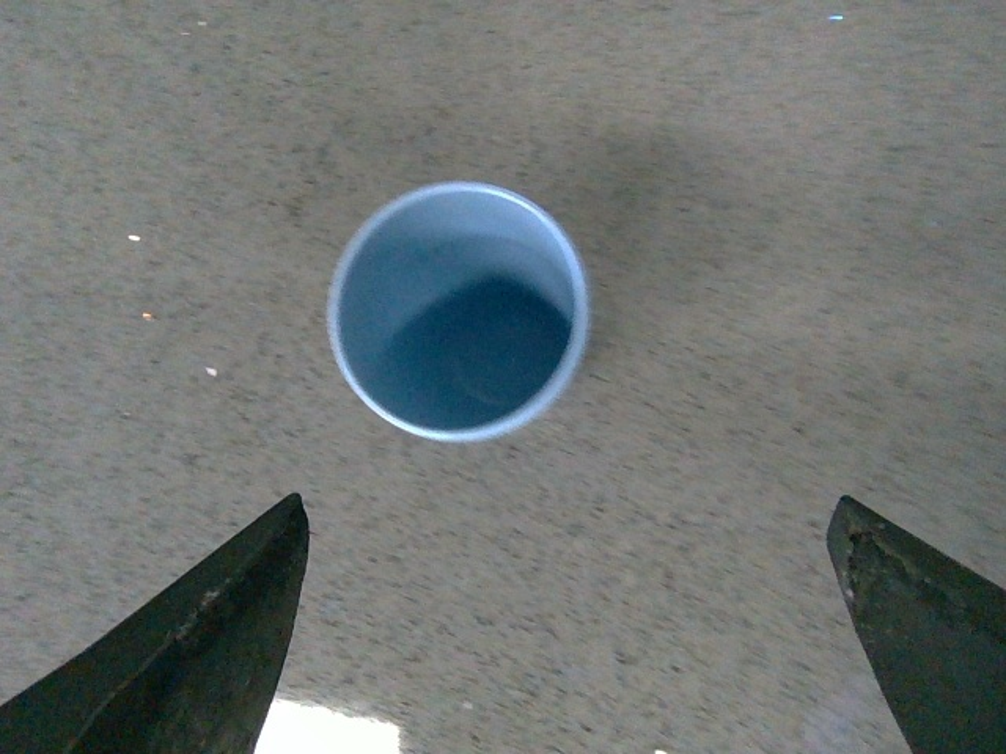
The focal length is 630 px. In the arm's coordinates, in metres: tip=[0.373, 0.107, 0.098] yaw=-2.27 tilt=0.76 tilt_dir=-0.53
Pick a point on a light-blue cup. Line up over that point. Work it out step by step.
Light-blue cup: pixel (466, 352)
Spot straight below the gripper: (580, 527)
Gap right in the picture ≈ -0.051 m
Gap up in the picture ≈ 0.076 m
Picture right, in the arm's axes = (cos(yaw), sin(yaw)) = (cos(-2.27), sin(-2.27)) = (-0.644, -0.765)
Picture up, in the arm's axes = (-sin(yaw), cos(yaw)) = (0.765, -0.644)
Move = gap right × picture right + gap up × picture up = -0.051 × (-0.644, -0.765) + 0.076 × (0.765, -0.644) = (0.091, -0.010) m
New position = tip + move = (0.373, 0.107) + (0.091, -0.010) = (0.464, 0.097) m
Distance to move = √(0.091² + (-0.010)²) = 0.092 m
Lined up to begin with (within 0.02 m)? 0.092 ≥ 0.02, so no
